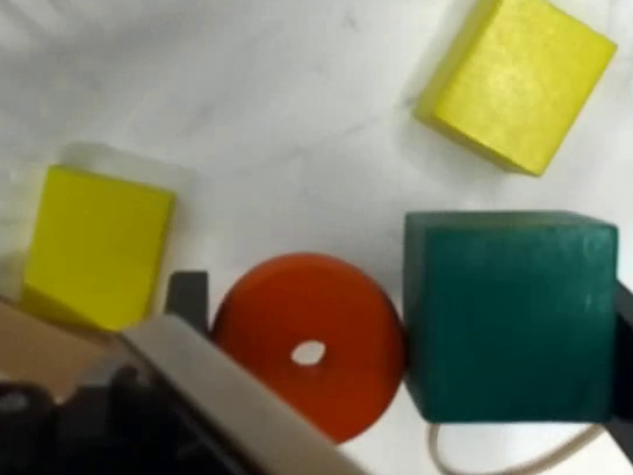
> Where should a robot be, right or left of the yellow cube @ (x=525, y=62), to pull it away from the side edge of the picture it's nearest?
left
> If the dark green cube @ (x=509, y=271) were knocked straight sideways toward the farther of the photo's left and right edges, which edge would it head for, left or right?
left
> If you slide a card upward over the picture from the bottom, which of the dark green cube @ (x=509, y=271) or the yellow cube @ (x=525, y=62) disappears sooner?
the dark green cube
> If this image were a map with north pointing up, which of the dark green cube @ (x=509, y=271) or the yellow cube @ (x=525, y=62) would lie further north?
the yellow cube
